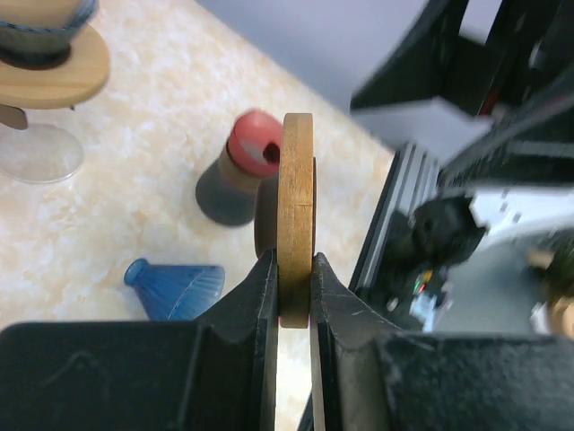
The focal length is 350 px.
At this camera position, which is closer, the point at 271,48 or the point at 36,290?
the point at 36,290

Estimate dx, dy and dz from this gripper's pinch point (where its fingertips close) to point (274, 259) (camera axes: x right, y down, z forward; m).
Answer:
(-0.007, -0.003, -0.019)

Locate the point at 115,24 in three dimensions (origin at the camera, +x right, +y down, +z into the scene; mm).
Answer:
(-271, -294, 532)

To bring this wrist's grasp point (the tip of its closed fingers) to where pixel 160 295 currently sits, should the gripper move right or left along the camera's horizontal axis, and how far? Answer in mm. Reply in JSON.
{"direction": "left", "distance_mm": 122}

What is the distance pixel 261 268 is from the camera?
121 millimetres

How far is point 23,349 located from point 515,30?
0.896 ft

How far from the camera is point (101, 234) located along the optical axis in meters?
0.38

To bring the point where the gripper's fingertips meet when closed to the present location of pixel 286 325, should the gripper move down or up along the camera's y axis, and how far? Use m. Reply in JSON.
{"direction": "down", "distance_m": 0.021}

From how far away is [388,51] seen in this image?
0.64m

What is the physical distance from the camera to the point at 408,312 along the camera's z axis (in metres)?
0.52

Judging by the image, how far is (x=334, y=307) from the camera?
0.286 ft

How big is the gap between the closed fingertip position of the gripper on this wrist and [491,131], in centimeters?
11.5

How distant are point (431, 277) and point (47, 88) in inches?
22.04

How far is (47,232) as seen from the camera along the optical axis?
1.166ft

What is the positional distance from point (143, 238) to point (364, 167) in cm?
41.0

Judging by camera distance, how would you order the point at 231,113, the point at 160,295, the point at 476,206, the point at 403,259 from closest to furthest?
1. the point at 160,295
2. the point at 476,206
3. the point at 403,259
4. the point at 231,113

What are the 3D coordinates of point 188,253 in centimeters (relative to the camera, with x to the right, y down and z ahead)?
(-12.2, 4.4, 41.5)

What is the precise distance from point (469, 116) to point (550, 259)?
670 millimetres

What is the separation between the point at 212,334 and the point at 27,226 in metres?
0.40

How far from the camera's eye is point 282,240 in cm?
11.9

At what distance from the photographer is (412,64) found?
0.23 metres

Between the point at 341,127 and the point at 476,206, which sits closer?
the point at 476,206

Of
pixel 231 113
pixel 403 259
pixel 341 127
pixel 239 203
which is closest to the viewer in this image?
pixel 239 203

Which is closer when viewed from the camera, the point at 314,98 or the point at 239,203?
the point at 239,203

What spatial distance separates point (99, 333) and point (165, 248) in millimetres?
392

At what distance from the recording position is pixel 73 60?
29.4 centimetres

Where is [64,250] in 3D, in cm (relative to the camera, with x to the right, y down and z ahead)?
(-23.2, 3.6, 35.4)
